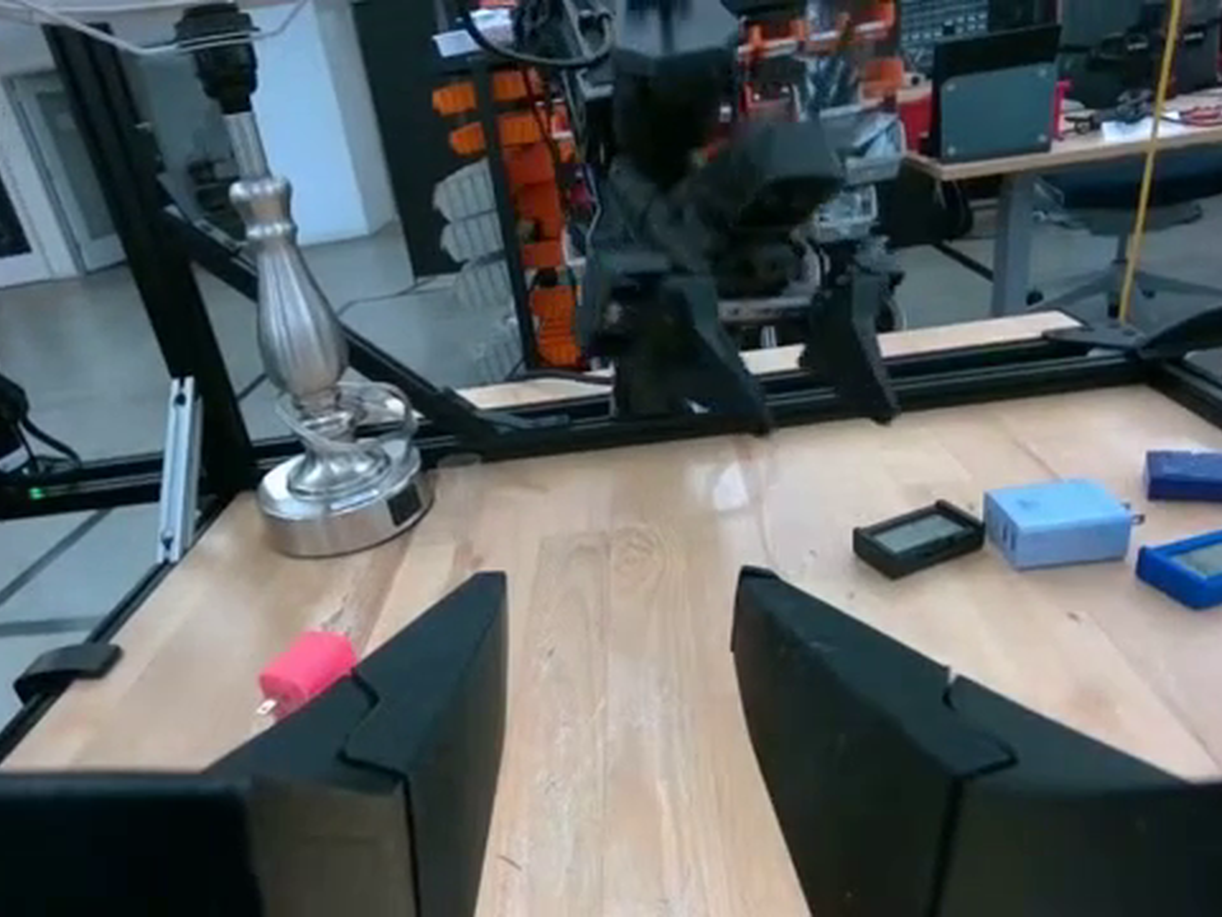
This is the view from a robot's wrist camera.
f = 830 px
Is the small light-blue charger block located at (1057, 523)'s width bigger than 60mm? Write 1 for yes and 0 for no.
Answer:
0
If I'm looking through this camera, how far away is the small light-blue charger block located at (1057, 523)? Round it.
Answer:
41cm from the camera.
